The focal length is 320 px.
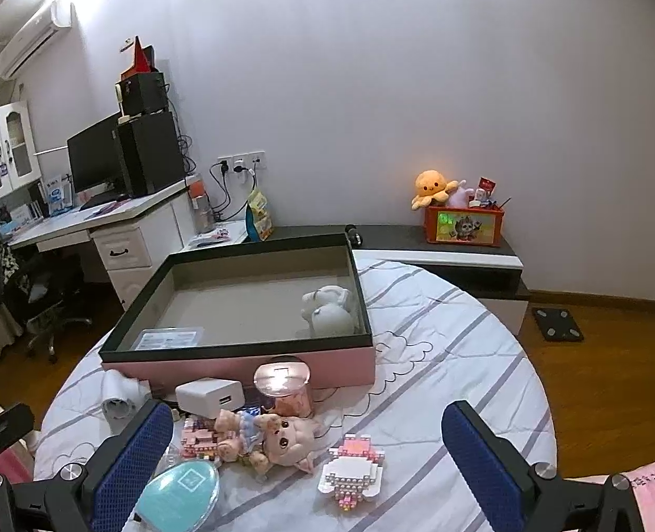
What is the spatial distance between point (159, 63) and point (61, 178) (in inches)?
44.37

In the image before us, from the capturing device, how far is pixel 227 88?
1291mm

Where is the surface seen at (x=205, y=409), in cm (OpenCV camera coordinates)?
(-10.0, 11.6, 23.2)

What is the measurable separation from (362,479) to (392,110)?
53.94 inches

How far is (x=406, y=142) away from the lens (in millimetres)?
1305

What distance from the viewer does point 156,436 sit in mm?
82

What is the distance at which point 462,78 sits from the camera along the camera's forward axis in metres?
1.121

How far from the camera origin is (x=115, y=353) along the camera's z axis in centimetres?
26.2

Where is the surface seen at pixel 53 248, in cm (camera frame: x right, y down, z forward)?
(-137.6, -15.2, 119.9)

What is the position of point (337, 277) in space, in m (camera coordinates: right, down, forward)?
(0.014, 0.016, 0.456)

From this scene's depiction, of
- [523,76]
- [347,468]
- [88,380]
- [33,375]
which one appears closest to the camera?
[347,468]

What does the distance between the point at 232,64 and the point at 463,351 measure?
4.904 feet

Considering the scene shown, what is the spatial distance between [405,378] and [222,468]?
181mm

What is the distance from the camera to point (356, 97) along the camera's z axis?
1248mm

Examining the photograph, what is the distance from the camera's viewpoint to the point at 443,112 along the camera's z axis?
121.1cm

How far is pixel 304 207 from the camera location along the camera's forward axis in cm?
152.1

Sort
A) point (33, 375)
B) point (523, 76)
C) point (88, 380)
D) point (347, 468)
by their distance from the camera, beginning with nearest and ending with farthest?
1. point (347, 468)
2. point (88, 380)
3. point (523, 76)
4. point (33, 375)

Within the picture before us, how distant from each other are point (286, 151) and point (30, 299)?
1.605 m

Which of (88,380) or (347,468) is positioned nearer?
(347,468)

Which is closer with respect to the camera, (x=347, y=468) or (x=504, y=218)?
(x=347, y=468)

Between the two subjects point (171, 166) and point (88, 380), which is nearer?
point (88, 380)

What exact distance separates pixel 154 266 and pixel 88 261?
126.5 cm

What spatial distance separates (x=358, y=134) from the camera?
1.327m
